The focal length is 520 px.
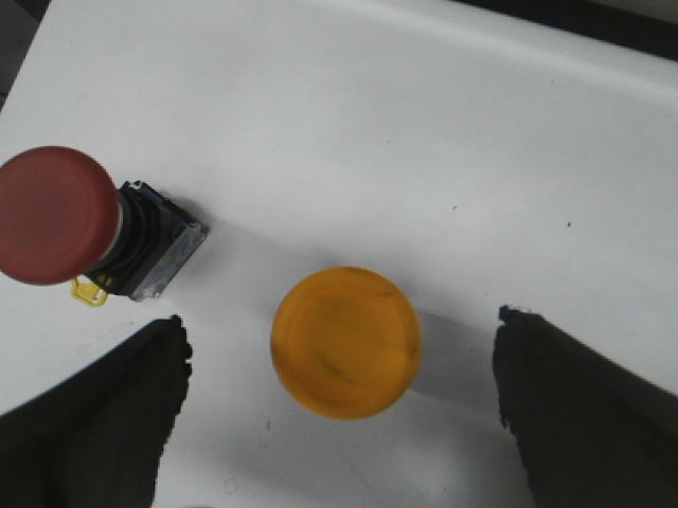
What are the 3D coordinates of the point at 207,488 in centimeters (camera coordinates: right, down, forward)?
(-5.0, 9.7, 19.7)

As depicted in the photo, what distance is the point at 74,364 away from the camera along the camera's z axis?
0.683ft

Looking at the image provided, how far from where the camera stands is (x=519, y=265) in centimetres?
20.4

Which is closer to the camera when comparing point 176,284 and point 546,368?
point 546,368

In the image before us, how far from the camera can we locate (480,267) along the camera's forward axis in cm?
20.4

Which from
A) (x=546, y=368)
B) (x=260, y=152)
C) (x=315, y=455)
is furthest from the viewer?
(x=260, y=152)

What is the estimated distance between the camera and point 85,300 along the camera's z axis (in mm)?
175

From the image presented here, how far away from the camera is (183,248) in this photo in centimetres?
20.1

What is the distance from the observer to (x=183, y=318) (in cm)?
20.8

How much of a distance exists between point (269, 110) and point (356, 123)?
37 mm

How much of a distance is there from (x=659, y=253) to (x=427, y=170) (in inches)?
3.69

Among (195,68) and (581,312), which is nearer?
(581,312)

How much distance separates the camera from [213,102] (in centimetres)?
22.2

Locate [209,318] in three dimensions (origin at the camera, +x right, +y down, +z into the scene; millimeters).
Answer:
(-52, 35, 207)

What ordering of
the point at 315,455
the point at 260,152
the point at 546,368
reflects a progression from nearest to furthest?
the point at 546,368 → the point at 315,455 → the point at 260,152

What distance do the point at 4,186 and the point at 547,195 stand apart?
0.185 metres

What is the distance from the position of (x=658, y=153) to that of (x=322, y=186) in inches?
5.27

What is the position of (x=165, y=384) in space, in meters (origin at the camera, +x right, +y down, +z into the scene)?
(-0.034, 0.030, 0.102)

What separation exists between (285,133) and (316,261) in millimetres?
56

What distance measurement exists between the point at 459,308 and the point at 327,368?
0.290 feet

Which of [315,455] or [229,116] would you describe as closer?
[315,455]

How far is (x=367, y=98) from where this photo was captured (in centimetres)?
21.8

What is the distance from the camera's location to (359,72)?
220 mm
